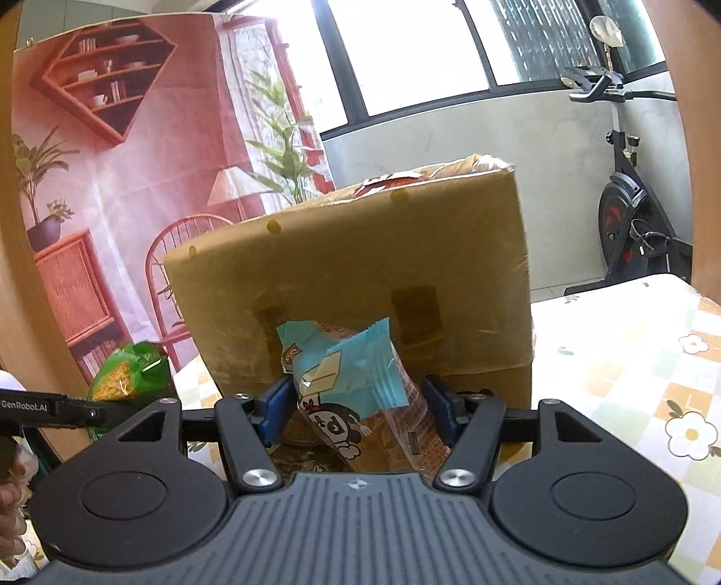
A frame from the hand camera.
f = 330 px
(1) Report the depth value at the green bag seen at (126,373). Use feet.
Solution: approximately 0.6 ft
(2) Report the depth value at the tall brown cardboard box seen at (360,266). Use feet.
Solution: approximately 0.7 ft
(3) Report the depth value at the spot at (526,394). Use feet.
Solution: approximately 0.7 ft
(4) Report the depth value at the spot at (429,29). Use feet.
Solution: approximately 4.4 ft
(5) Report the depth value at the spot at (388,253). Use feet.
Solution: approximately 0.7 ft
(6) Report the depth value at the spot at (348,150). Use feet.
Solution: approximately 5.1 ft
